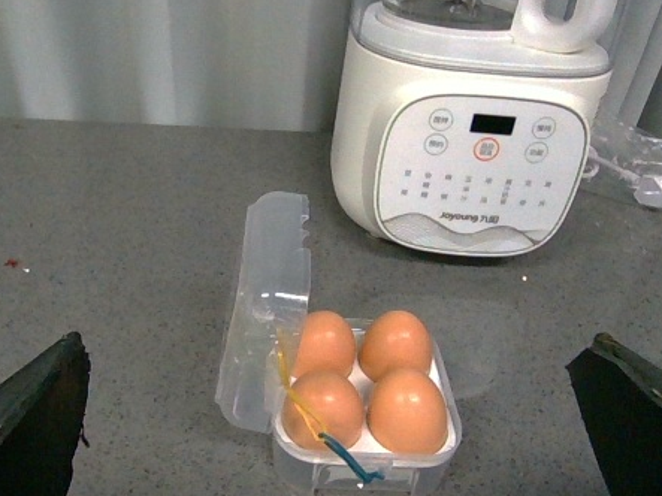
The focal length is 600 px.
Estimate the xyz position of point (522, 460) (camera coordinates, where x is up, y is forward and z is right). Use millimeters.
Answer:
(-122, 354, 108)

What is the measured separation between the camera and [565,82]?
0.426 metres

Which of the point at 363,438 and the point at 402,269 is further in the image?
the point at 402,269

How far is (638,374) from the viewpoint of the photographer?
91 mm

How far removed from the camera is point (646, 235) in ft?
1.922

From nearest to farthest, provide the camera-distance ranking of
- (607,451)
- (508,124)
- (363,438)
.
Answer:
(607,451), (363,438), (508,124)

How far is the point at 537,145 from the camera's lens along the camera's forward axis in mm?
440

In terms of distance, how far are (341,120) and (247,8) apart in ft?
0.754

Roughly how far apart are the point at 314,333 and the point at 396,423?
67 mm

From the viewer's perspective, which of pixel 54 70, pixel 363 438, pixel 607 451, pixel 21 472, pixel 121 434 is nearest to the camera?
pixel 21 472

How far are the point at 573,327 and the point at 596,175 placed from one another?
255 mm

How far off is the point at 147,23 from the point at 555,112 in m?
0.452

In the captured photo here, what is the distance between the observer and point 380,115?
44.7cm

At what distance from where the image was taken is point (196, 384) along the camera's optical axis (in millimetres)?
375

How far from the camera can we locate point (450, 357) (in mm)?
423

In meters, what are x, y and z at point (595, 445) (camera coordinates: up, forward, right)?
(-0.031, 0.099, 0.042)

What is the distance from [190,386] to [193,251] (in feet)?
0.499

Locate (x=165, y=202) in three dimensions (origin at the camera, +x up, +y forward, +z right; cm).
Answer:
(4.4, 56.2, -16.0)

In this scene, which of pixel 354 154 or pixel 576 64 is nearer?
pixel 576 64

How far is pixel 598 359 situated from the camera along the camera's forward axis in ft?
0.322

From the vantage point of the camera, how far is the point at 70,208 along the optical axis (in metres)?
0.539

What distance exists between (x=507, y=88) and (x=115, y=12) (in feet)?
1.476

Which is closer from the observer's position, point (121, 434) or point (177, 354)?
point (121, 434)
